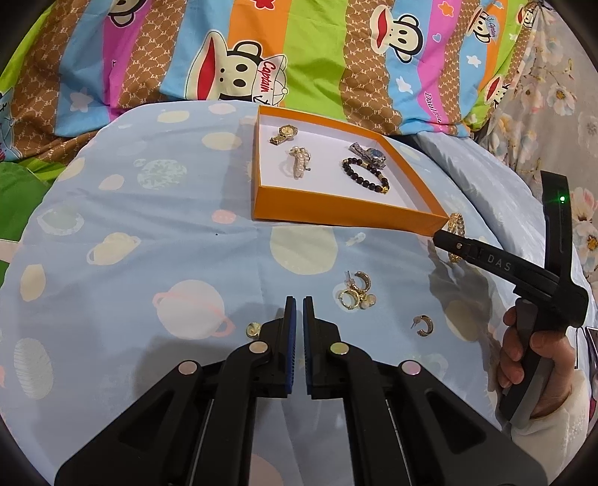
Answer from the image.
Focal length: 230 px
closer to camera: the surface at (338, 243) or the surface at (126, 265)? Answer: The surface at (126, 265).
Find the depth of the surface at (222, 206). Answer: Approximately 18 centimetres.
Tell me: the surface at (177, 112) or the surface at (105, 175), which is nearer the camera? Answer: The surface at (105, 175).
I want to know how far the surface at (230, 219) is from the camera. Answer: Approximately 18 centimetres.
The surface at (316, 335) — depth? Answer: Approximately 9 centimetres.
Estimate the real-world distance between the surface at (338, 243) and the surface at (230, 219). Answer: Approximately 9 centimetres.
